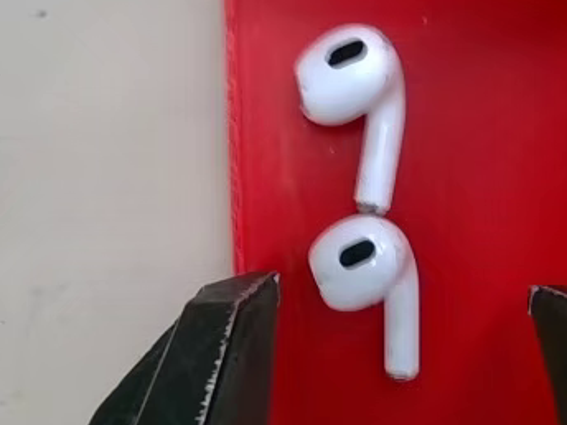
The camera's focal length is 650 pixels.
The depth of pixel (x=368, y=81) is 10.7 cm.
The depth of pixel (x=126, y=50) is 11.9 cm.
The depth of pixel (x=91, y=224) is 11.9 cm.
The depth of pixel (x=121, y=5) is 11.9 cm.
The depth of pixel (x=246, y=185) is 11.7 cm.
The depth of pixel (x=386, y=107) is 11.0 cm.
